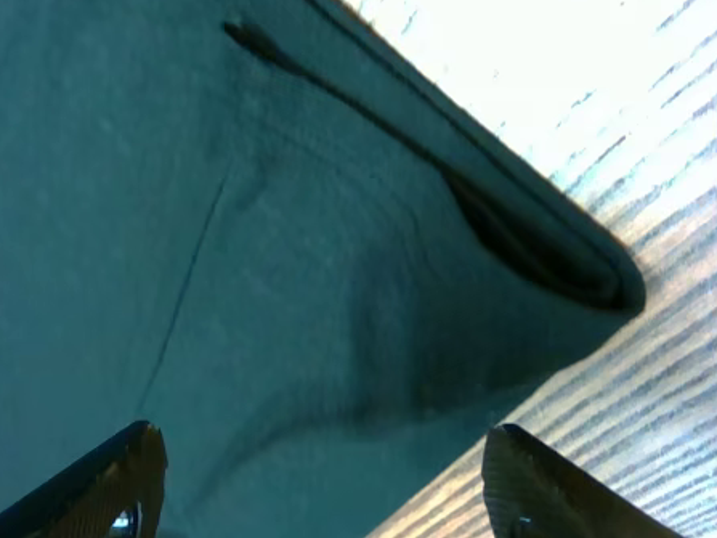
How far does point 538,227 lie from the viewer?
12.6 centimetres

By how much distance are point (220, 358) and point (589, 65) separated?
0.151 meters

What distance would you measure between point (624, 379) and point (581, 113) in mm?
63

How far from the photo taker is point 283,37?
0.143m

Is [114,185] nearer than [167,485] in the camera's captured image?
Yes

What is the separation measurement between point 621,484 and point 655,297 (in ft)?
0.164

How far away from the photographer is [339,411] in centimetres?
17.3

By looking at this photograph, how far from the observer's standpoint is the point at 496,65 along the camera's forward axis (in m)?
0.119

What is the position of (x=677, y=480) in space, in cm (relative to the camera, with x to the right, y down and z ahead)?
(7.5, 5.0, 12.8)

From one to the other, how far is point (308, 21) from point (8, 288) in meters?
0.224

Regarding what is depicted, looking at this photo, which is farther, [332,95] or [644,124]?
[332,95]

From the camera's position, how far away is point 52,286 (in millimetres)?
238

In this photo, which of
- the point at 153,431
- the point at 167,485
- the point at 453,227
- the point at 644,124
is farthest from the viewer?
the point at 167,485

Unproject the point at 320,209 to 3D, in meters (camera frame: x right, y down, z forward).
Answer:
(-0.012, -0.018, 0.153)

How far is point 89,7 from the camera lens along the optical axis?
0.174 meters

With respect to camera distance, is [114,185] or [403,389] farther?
[114,185]

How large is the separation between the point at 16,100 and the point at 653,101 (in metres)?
0.233

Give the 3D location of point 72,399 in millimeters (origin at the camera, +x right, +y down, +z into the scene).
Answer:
(-148, 67, 260)

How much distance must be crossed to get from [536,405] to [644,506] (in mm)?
34

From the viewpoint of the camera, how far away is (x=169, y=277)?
0.195 meters

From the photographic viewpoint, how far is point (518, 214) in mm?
127

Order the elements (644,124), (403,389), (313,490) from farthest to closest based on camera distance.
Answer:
(313,490)
(403,389)
(644,124)

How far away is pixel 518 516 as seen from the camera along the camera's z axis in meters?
0.083
